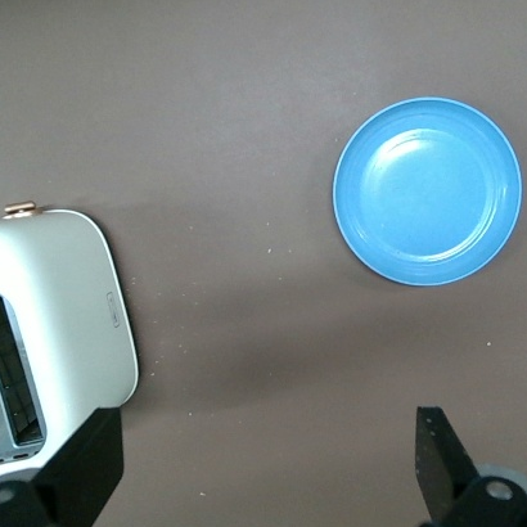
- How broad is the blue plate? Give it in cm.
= 19.8
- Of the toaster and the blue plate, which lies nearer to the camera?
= toaster
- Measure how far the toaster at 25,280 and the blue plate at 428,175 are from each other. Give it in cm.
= 39.8
